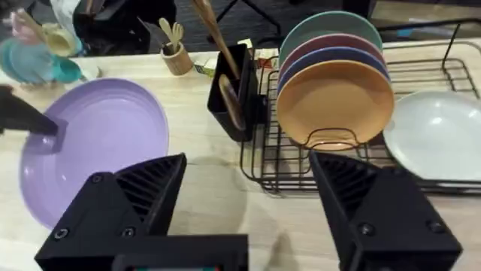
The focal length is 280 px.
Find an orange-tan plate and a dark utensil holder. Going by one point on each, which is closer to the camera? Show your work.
Orange-tan plate: at (334, 102), depth: about 44.0 cm
Dark utensil holder: at (234, 98), depth: about 30.2 cm
Compare the depths: 30.2 < 44.0
Answer: dark utensil holder
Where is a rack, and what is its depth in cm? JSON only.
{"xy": [451, 184], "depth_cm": 40.2}
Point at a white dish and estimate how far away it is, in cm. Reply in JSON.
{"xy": [436, 131], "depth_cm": 45.3}
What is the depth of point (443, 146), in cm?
43.8
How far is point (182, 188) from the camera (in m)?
0.519
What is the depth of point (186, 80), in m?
0.676
